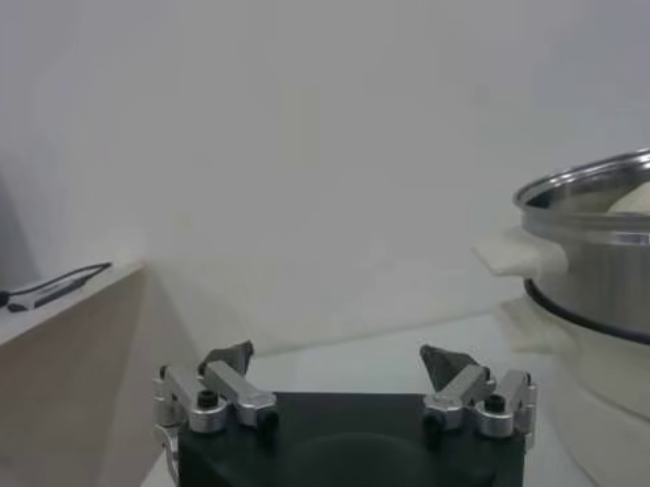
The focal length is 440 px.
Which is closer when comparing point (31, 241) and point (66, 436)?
point (31, 241)

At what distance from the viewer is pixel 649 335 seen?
0.238 metres

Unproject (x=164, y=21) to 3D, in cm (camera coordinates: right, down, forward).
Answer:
(-23.9, -33.0, 64.3)

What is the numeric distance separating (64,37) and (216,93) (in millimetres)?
257

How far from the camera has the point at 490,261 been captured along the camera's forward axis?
30.4 centimetres

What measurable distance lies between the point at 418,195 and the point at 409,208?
24mm

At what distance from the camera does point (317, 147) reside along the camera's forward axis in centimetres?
65.5

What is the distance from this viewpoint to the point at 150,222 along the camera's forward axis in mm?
709

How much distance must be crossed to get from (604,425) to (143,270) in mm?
663

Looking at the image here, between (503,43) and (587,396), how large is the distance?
1.591ft

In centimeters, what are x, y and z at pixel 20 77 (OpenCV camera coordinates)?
(-48.7, -26.5, 68.7)

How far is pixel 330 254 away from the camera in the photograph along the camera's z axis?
26.98 inches

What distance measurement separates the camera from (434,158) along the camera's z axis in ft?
2.095

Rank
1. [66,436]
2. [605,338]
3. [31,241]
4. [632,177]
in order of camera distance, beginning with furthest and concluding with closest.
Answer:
1. [66,436]
2. [31,241]
3. [632,177]
4. [605,338]

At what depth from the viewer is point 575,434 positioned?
33.5 centimetres

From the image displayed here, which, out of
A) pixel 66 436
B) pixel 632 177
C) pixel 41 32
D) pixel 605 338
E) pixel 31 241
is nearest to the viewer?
pixel 605 338

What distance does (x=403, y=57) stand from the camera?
61.6 centimetres

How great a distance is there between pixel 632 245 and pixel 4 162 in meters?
0.865

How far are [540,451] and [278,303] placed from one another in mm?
432

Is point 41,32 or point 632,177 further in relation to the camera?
point 41,32

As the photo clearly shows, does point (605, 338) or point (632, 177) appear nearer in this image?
point (605, 338)

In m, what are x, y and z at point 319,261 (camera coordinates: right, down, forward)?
(-0.009, 0.028, 0.689)

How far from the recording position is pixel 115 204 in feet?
2.329
